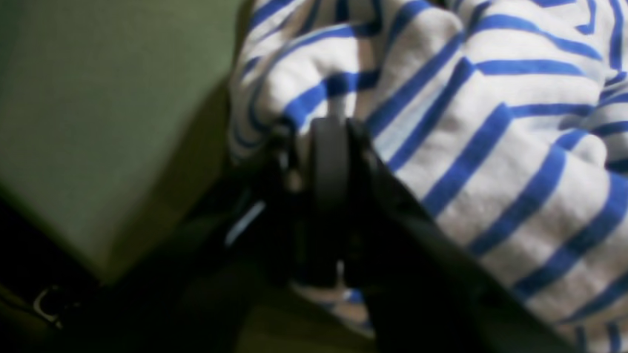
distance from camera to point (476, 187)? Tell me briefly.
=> Looking through the camera, point (476, 187) is about 0.143 meters away.
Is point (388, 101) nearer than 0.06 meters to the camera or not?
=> No.
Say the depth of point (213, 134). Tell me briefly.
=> Measured from the camera, point (213, 134) is 0.163 meters away.
